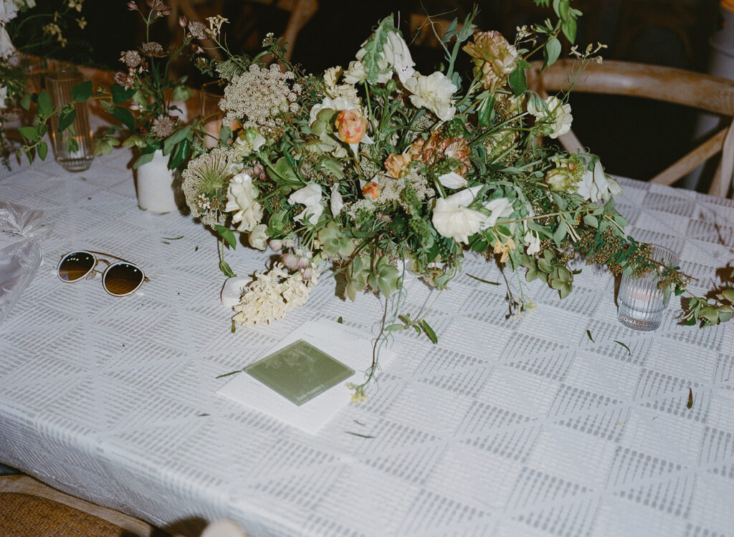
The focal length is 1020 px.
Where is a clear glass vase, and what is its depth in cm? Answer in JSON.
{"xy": [79, 129], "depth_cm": 176.6}
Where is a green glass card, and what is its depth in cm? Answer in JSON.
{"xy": [299, 371], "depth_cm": 131.7}
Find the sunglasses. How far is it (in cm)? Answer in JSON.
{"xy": [111, 276], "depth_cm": 147.0}
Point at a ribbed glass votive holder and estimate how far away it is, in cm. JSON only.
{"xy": [644, 295], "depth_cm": 141.1}
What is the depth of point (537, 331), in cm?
141.0
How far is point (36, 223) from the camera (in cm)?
160.1
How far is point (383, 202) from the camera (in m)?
1.314
